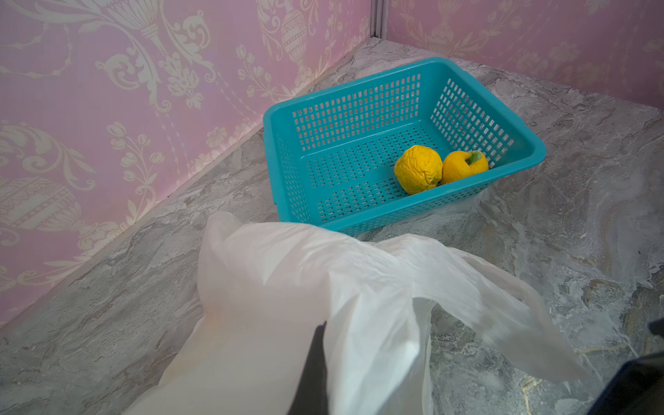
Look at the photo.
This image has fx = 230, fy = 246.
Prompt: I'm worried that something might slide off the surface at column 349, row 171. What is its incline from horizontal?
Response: about 1°

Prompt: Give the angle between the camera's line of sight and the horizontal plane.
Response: about 57°

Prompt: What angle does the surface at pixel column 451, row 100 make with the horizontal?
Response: about 78°

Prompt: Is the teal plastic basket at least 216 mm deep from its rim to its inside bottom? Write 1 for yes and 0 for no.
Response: 0

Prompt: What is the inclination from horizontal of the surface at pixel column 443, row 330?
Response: about 0°

